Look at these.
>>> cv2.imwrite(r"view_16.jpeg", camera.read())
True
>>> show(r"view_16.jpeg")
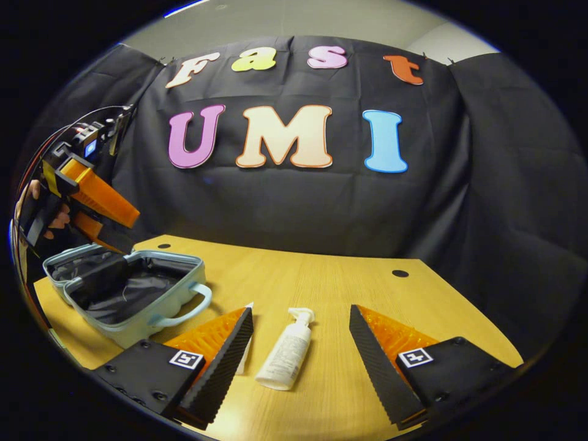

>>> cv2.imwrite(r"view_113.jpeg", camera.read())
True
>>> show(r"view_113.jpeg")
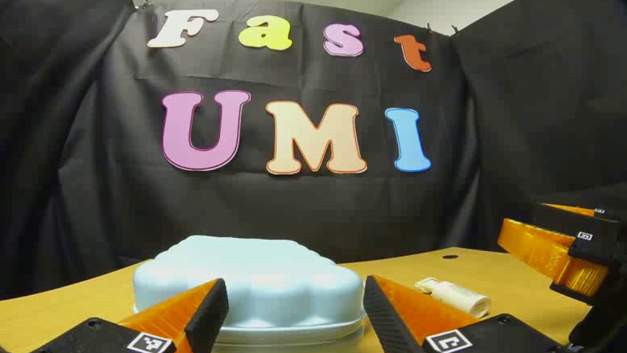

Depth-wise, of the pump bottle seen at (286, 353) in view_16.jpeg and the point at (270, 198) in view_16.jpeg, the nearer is the pump bottle seen at (286, 353) in view_16.jpeg.
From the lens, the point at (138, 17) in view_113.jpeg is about 741 millimeters away.
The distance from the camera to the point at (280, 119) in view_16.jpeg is 672 millimeters.
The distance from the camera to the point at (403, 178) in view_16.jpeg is 638 millimeters.
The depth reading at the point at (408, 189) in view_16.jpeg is 639 millimeters.
